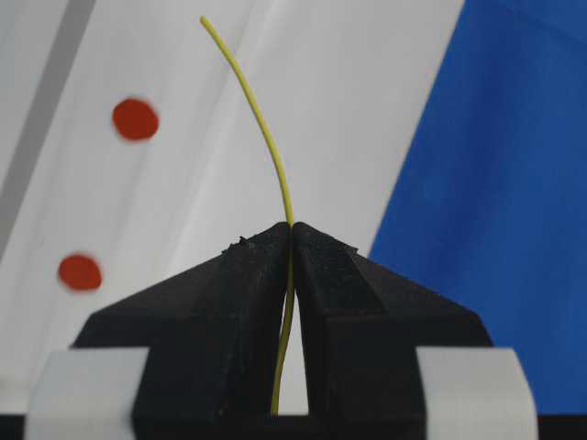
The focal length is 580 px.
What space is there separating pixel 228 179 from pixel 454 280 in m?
0.117

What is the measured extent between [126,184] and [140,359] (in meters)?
0.160

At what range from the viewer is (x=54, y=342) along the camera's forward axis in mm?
224

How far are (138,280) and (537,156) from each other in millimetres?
190

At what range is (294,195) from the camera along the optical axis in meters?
0.249

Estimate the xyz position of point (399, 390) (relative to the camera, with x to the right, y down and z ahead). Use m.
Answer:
(0.013, 0.020, 0.066)

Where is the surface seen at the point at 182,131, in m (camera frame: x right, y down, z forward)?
(-0.038, -0.032, 0.222)

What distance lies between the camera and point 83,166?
8.56 inches

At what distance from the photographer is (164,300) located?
8.5cm

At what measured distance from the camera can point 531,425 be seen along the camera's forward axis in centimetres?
6.4

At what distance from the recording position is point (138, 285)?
0.743 ft

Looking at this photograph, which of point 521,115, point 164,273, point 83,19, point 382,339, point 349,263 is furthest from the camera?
point 521,115

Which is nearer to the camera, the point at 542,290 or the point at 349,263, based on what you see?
the point at 349,263

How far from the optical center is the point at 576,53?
27.0 centimetres

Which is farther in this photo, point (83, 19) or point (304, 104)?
point (304, 104)

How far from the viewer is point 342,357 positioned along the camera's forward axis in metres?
0.071

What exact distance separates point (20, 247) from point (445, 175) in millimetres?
183

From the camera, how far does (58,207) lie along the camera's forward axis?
218mm

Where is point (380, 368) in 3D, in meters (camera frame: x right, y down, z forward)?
(0.012, 0.018, 0.069)

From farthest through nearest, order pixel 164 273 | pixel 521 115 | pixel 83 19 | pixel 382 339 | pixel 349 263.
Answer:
1. pixel 521 115
2. pixel 164 273
3. pixel 83 19
4. pixel 349 263
5. pixel 382 339

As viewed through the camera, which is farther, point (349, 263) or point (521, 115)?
point (521, 115)

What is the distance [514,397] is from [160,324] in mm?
43
